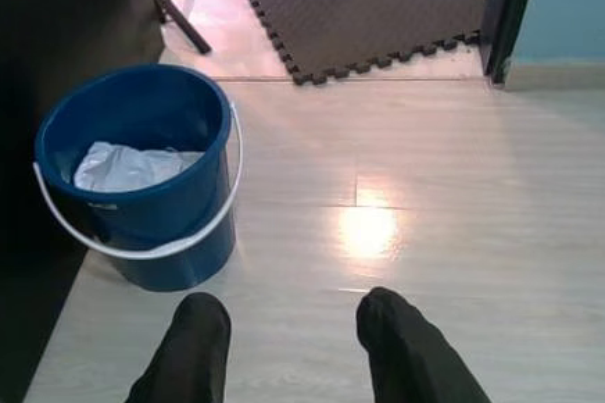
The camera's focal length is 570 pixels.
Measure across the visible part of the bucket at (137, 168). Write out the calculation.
Physical span ≈ 32.8 cm
Edge pixels: (128, 280), (146, 65)
Span in pixels = √((146 - 128)² + (280 - 65)²) = 216 px
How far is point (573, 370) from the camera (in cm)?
76.8
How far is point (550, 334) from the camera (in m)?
0.803
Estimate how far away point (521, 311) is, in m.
0.827
